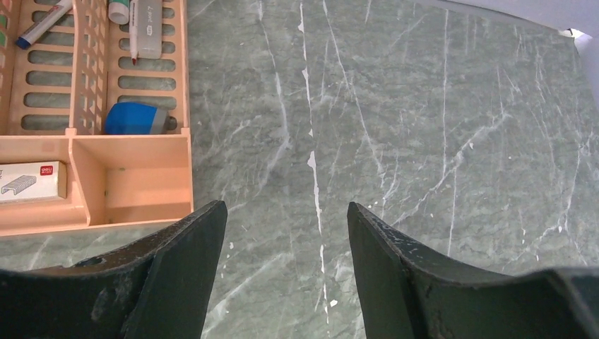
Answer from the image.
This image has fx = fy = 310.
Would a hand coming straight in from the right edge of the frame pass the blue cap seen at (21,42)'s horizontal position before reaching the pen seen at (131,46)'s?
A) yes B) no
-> B
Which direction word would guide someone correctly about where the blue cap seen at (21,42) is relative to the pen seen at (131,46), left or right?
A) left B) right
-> A
